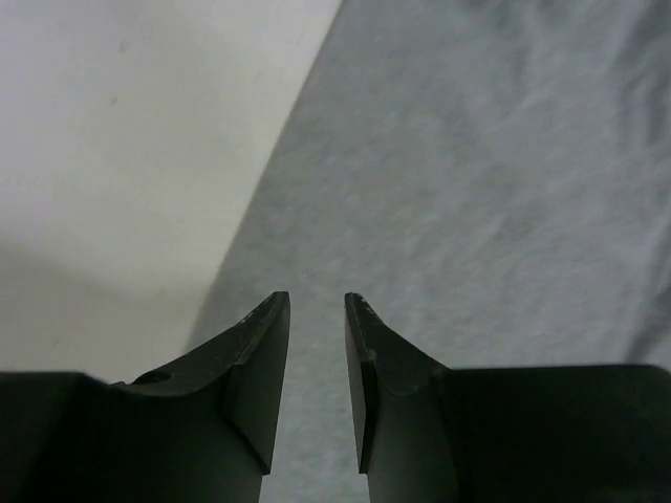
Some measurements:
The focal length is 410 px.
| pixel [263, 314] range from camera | 0.12 m |
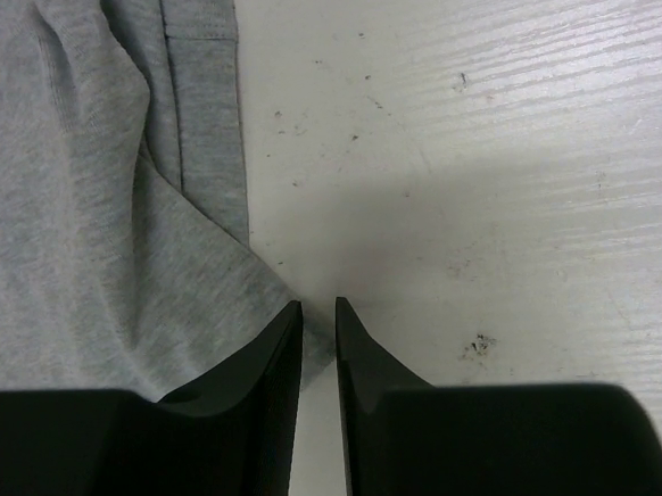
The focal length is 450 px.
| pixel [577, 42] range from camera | 0.11 m |
